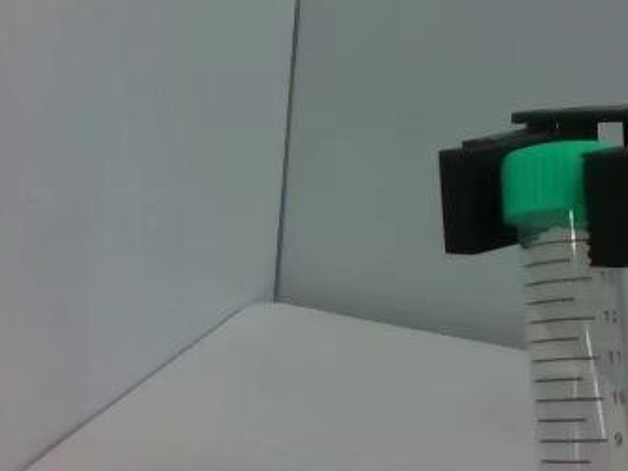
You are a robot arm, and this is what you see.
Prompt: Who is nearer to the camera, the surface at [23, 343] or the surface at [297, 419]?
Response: surface at [23, 343]

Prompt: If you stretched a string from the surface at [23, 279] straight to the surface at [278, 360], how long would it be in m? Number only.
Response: 0.239

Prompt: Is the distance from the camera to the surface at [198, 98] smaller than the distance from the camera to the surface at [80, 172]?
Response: nope

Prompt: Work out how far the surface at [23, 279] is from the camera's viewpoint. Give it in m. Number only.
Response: 0.558

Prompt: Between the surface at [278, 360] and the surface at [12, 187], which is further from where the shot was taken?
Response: surface at [278, 360]

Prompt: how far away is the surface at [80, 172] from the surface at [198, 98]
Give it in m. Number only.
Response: 0.138

